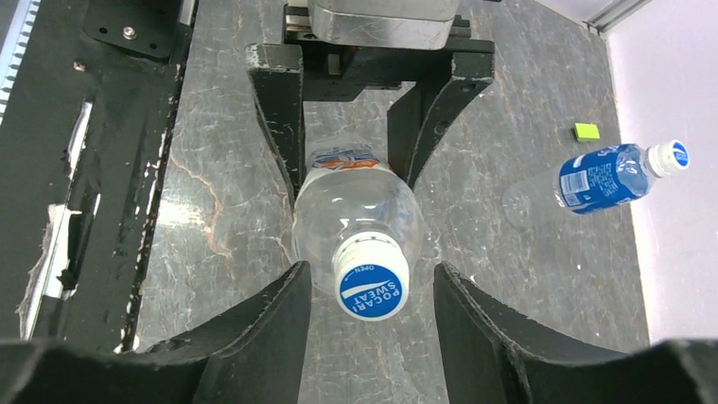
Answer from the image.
To pick up the bottle at (603, 179), how wide is it across?
Options: 6 centimetres | 12 centimetres | 3 centimetres | 25 centimetres
=> 6 centimetres
The bottle at (603, 179) — depth?
Options: 42 centimetres | 24 centimetres
=> 42 centimetres
If you measured the bottle at (603, 179) with a tape, what would you get along its longest side?
Options: 11 centimetres | 15 centimetres | 21 centimetres | 30 centimetres
=> 21 centimetres
